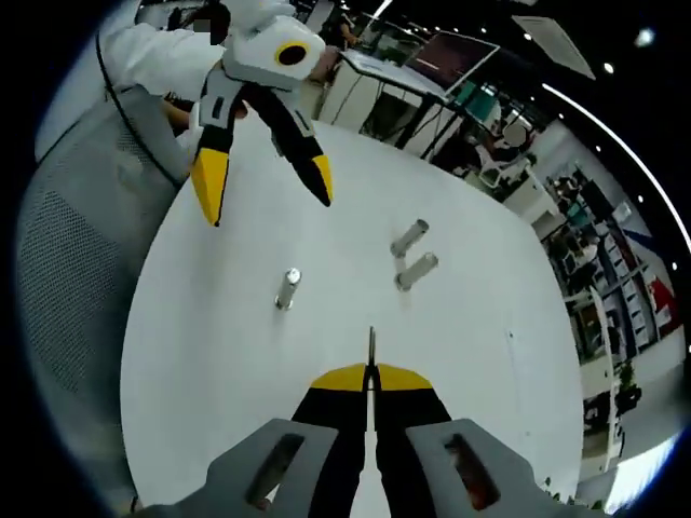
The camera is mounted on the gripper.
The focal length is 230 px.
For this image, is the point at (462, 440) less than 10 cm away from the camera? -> Yes.
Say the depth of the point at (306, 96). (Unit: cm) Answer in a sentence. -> It's 230.8 cm away.
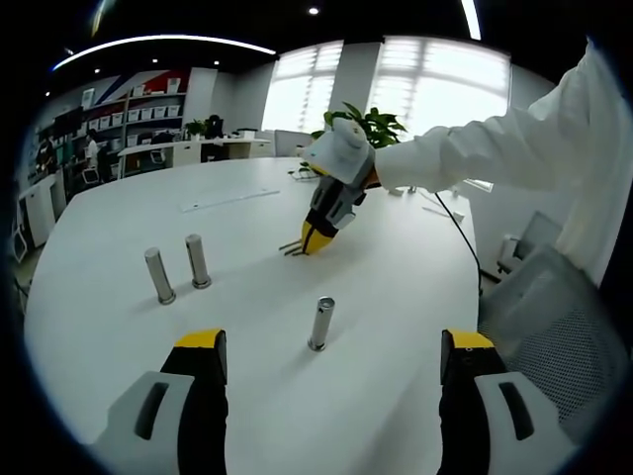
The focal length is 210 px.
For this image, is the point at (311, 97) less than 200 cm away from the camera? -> No.
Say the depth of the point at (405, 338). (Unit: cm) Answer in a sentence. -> It's 21.4 cm away.
